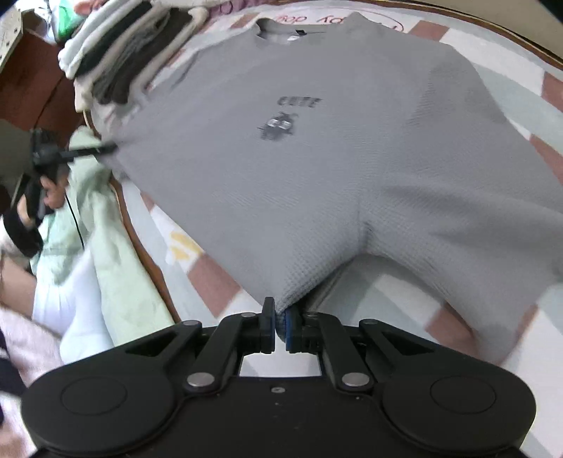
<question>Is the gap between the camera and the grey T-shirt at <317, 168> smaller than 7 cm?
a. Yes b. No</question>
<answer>b</answer>
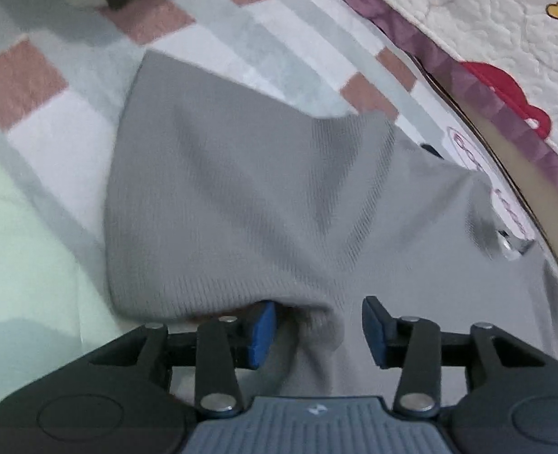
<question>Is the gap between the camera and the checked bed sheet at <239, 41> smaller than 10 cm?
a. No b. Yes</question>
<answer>a</answer>
